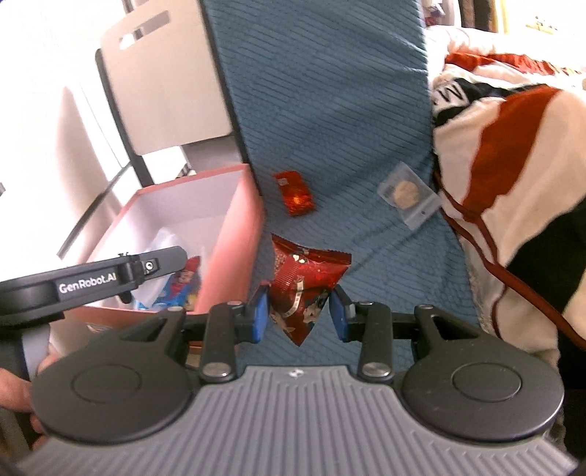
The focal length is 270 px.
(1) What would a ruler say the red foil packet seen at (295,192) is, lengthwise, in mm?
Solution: I'd put the red foil packet seen at (295,192) at 97 millimeters.
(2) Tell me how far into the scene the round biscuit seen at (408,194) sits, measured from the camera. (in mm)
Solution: The round biscuit seen at (408,194) sits about 464 millimeters away.
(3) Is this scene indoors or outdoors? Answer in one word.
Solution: Indoors
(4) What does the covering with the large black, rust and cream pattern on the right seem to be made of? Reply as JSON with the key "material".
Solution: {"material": "fabric"}
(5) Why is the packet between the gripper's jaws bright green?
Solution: The packet between the jaws isn't green; it's a shiny dark red.
